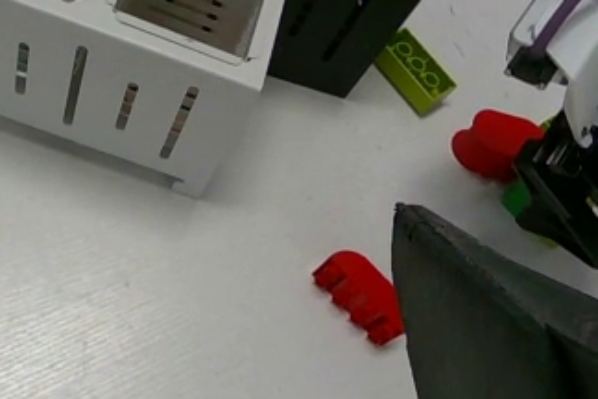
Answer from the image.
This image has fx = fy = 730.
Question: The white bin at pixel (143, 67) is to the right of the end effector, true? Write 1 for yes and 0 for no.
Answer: 0

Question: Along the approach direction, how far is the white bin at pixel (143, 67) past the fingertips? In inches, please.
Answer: 7.4 in

